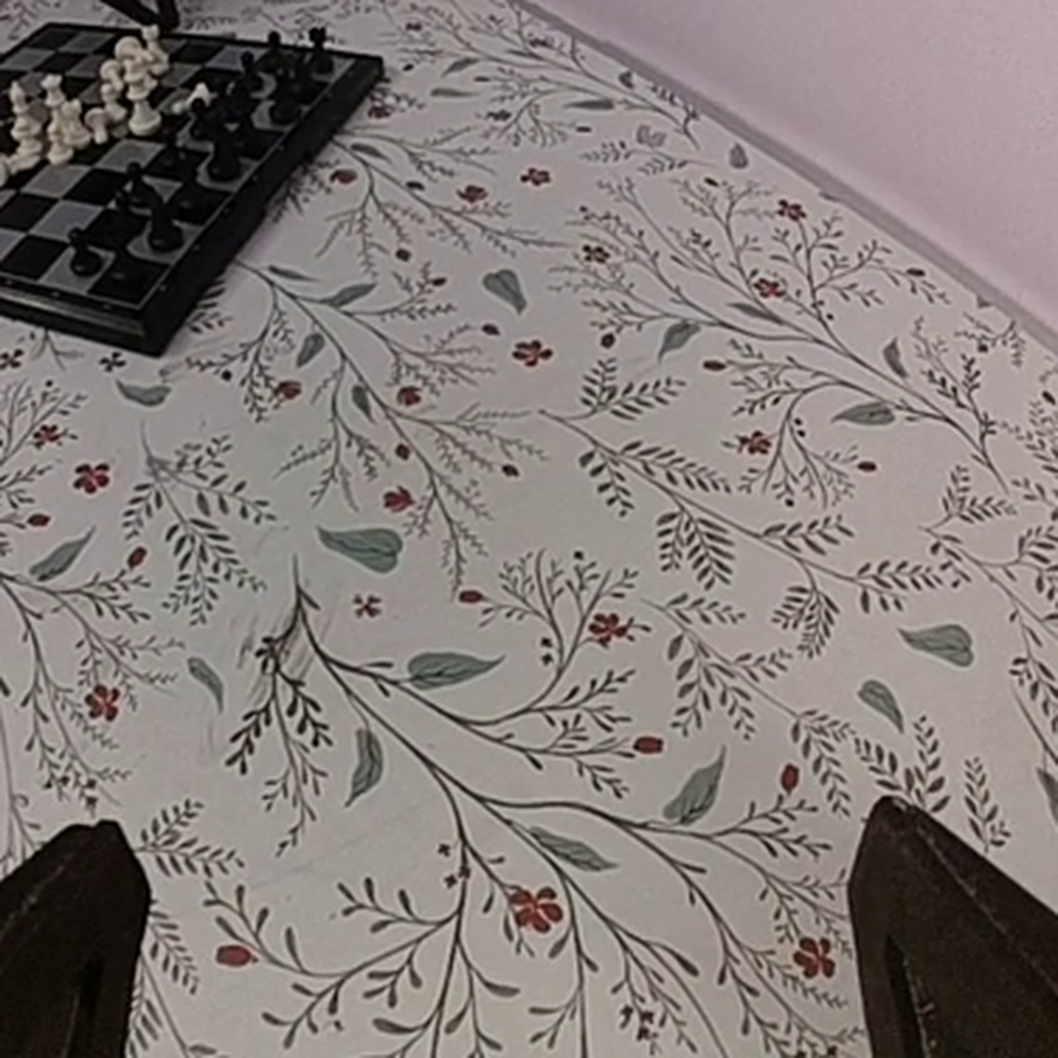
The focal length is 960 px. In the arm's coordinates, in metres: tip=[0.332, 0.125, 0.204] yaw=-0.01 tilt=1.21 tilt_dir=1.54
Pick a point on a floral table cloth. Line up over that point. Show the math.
Floral table cloth: pixel (578, 521)
Where the gripper would land: (462, 1039)
Error right in the image ~ 0.045 m
Error up in the image ~ 0.190 m
Image right, in the arm's axes = (cos(yaw), sin(yaw)) = (cos(-0.01), sin(-0.01)) = (1.000, -0.010)
Image up, in the arm's axes = (-sin(yaw), cos(yaw)) = (0.010, 1.000)
Move = error right * image right + error up * image up = 0.045 * (1.000, -0.010) + 0.190 * (0.010, 1.000) = (0.047, 0.190) m
Target = tip + move = (0.332, 0.125) + (0.047, 0.190) = (0.379, 0.315) m
Length of the move = sqrt(0.047**2 + 0.190**2) = 0.196 m
Lined up to begin with (within 0.02 m)? 0.196 >= 0.02, so no
